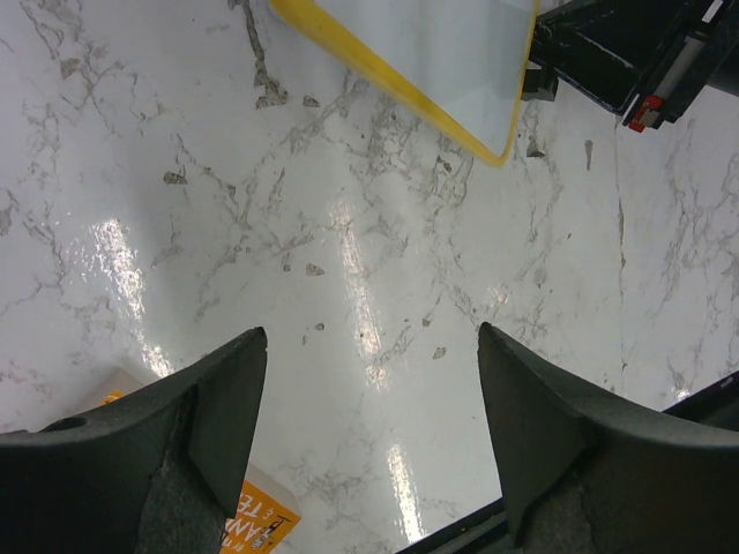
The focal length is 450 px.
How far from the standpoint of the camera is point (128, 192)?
0.213 meters

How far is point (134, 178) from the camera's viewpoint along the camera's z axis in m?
0.213

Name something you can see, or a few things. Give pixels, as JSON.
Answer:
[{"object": "small whiteboard", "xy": [450, 47]}]

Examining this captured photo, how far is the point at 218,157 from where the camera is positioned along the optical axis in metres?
0.226

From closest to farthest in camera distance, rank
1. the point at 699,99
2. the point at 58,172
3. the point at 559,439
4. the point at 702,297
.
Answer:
the point at 559,439 → the point at 58,172 → the point at 699,99 → the point at 702,297

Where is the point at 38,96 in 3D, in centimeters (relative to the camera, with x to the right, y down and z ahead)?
(-14.6, -7.9, 19.3)

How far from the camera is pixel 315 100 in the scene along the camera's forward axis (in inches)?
9.42

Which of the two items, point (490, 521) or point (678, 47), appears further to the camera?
point (490, 521)

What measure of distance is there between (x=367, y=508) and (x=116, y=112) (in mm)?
276

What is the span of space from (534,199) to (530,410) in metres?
0.238

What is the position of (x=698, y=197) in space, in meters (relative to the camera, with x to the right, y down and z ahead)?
(0.269, -0.068, 0.375)

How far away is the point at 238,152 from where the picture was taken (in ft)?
0.751

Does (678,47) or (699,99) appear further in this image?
(699,99)

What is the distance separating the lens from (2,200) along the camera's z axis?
195 mm

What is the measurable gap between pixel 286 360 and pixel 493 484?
0.652 feet

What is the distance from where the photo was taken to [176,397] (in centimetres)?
8.8

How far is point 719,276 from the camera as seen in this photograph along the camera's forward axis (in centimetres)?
40.8

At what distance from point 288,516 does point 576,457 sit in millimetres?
226
